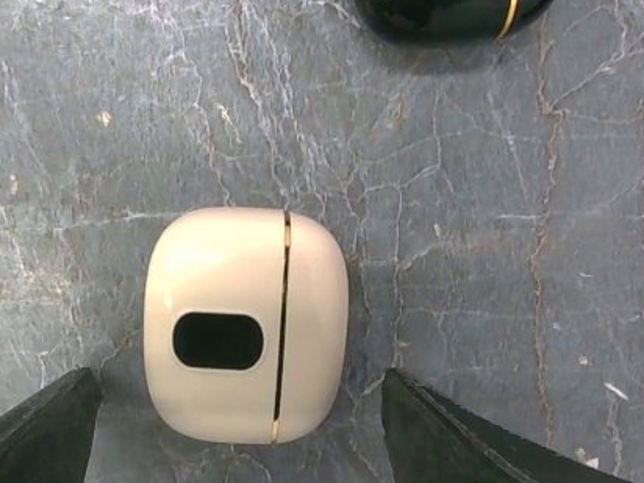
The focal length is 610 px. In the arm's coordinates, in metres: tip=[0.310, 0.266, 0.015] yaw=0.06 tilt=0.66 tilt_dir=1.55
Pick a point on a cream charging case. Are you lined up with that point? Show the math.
Cream charging case: at (246, 293)
Where the gripper would land if it went straight down: (237, 391)
Error right in the picture ≈ 0.001 m
Error up in the picture ≈ 0.028 m
Picture right, in the arm's axes = (cos(yaw), sin(yaw)) = (cos(0.06), sin(0.06)) = (0.998, 0.060)
Picture up, in the arm's axes = (-sin(yaw), cos(yaw)) = (-0.060, 0.998)
Move = error right × picture right + error up × picture up = 0.001 × (0.998, 0.060) + 0.028 × (-0.060, 0.998) = (-0.001, 0.028) m
Goal = tip + move = (0.310, 0.266) + (-0.001, 0.028) = (0.309, 0.294) m
Length of the move = √((-0.001)² + 0.028²) = 0.028 m
Lined up (within 0.02 m)? 0.028 ≥ 0.02, so no
